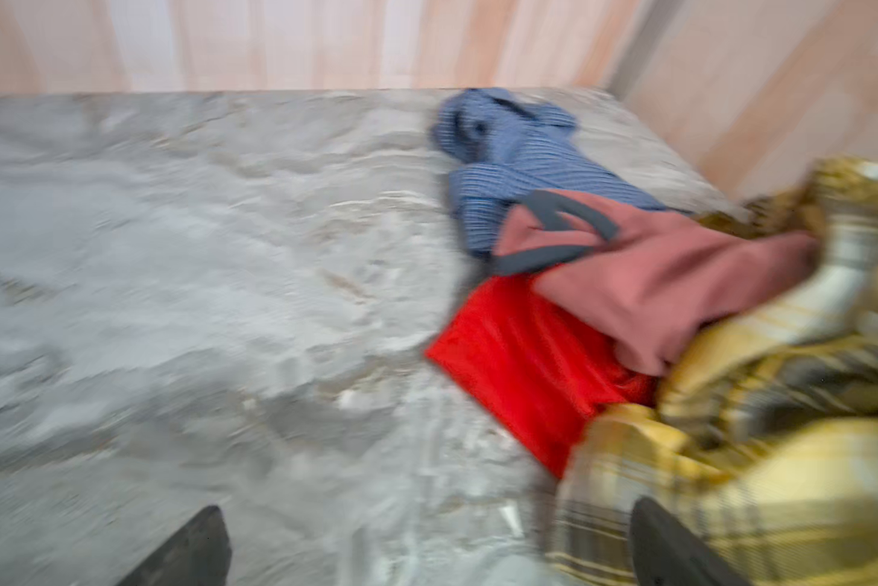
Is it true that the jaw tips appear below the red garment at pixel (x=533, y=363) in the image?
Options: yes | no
yes
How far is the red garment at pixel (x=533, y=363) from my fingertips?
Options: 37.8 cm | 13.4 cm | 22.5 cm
22.5 cm
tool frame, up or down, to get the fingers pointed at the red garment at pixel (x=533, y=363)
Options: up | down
down
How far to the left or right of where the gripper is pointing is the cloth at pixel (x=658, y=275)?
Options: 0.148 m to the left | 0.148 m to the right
0.148 m to the right
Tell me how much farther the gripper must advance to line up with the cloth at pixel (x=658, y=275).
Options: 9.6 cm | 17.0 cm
17.0 cm
